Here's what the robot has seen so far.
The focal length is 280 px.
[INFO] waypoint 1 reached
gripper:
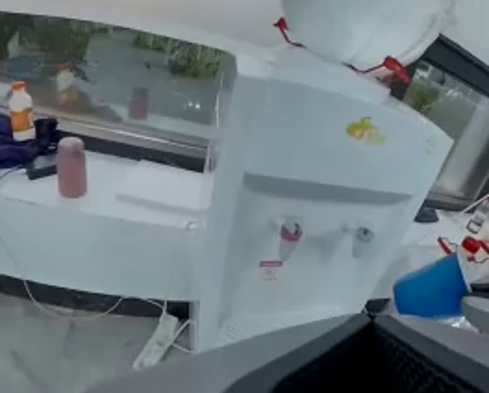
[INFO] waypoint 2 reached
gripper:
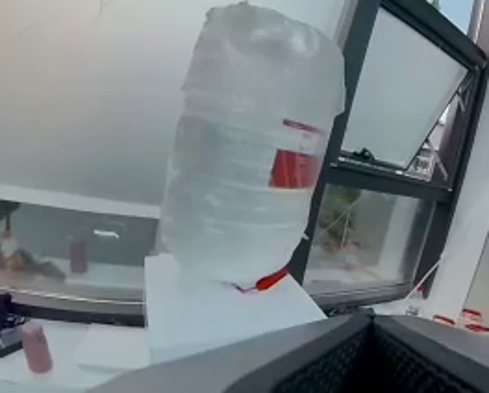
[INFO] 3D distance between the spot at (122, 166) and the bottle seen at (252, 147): 27.8 in
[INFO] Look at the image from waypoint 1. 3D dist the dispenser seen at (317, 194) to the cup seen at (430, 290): 7.3 in
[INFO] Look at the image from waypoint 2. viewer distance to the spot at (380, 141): 47.7 in
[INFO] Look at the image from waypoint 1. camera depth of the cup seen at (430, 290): 8.1 in
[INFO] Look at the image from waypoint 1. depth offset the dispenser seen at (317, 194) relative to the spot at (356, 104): 3.8 in
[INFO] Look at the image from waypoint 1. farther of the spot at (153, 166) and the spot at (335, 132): The spot at (153, 166)
